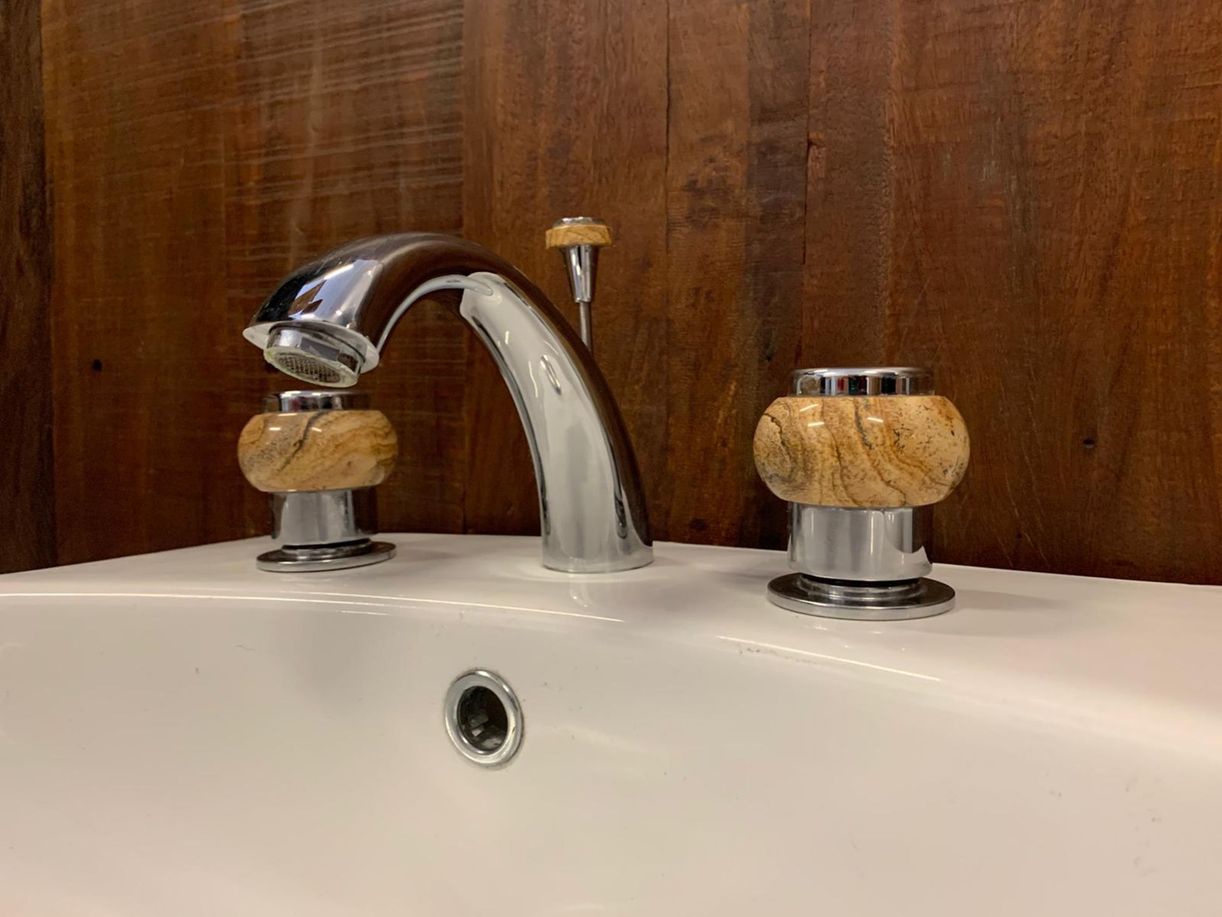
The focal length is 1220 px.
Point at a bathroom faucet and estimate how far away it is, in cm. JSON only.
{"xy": [526, 353], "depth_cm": 40.9}
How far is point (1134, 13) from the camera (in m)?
0.39
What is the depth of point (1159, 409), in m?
0.40
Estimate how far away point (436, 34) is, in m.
0.51
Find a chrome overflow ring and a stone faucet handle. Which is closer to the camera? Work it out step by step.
Chrome overflow ring: at (484, 718), depth ≈ 38.1 cm
Stone faucet handle: at (862, 489), depth ≈ 33.6 cm
Compare the depths: 33.6 < 38.1
Closer to the camera: stone faucet handle
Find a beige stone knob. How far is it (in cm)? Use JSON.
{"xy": [863, 449], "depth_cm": 33.4}
